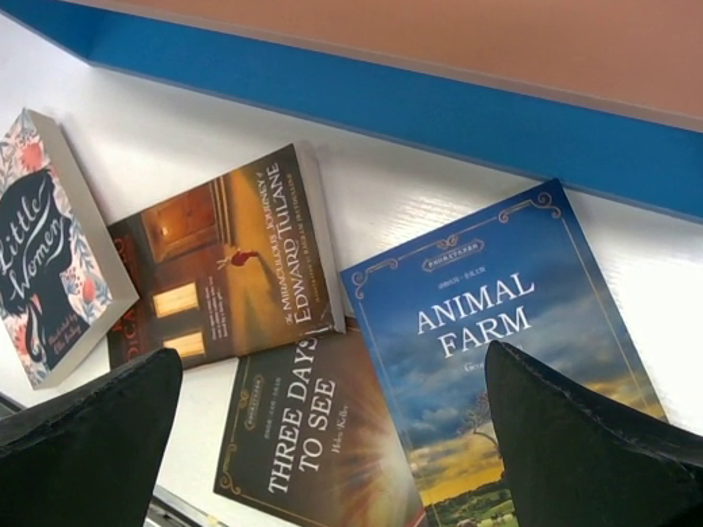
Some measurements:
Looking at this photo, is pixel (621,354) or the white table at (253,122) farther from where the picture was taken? The white table at (253,122).
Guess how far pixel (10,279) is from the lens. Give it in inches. 17.3 inches.
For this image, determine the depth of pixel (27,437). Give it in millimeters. 83 millimeters.
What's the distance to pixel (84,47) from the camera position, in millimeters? 456 millimeters.
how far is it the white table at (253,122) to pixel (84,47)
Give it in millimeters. 177 millimeters.
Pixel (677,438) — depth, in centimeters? 7.9 centimeters.
